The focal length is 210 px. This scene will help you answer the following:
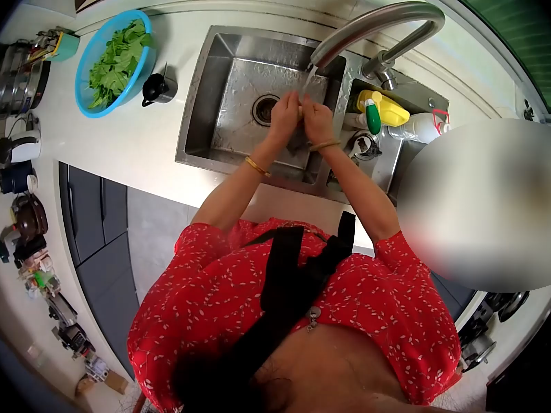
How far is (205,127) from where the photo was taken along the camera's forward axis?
689mm

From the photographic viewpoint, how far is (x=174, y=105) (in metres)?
0.477

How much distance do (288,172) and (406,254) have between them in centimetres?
52.0

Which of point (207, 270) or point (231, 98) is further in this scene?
point (231, 98)

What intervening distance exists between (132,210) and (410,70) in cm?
190.1

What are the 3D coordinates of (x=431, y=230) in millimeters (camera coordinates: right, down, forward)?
(574, 98, 627)

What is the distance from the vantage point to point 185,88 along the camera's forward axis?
473 millimetres

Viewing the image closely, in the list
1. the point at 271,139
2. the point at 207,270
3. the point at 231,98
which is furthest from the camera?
the point at 231,98

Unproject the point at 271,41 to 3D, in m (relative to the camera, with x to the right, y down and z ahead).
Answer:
(-0.017, -0.576, 0.579)

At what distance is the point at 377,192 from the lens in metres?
0.327

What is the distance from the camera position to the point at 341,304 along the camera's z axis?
0.187m

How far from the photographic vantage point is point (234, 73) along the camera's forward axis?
632mm

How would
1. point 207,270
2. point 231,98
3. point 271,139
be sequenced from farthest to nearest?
1. point 231,98
2. point 271,139
3. point 207,270

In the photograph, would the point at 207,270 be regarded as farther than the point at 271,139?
No

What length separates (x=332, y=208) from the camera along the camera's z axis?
0.551 meters

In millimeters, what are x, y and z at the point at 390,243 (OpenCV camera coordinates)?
(169, 57, 278)

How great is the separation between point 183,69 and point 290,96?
0.343m

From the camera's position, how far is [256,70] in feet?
2.048

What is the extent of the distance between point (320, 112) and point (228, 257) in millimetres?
295

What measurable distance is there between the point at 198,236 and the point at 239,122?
52.3cm

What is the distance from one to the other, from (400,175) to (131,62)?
99.1 centimetres

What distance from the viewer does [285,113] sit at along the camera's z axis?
0.355m
